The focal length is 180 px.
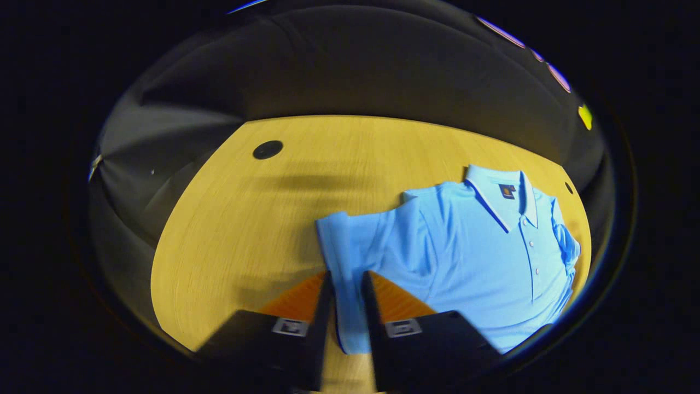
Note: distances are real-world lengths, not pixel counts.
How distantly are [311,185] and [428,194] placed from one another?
0.465 feet

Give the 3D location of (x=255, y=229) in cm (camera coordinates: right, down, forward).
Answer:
(-10.5, 3.8, 17.2)

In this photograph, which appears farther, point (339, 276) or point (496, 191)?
point (496, 191)

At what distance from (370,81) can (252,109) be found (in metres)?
0.261

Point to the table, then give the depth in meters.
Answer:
(246, 219), 0.181 meters

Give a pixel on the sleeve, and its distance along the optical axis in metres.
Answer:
(342,257), 0.147 metres

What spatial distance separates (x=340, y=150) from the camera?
255 millimetres

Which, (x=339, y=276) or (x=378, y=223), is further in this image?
(x=378, y=223)

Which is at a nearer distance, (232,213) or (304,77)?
(232,213)

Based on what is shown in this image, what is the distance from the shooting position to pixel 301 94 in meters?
0.266

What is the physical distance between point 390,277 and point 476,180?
7.56 inches

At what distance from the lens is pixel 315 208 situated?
0.191 m

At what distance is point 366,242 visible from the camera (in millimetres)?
160

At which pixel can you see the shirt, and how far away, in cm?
(481, 257), 13.3 cm

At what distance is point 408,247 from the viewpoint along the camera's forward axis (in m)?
0.148

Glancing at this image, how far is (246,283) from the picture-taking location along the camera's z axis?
133mm

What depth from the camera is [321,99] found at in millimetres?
280

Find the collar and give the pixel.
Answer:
(501,189)

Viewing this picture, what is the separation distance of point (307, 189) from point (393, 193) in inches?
4.08

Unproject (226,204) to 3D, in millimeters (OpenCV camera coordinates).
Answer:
(-167, 7, 195)

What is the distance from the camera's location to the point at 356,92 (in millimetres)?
260
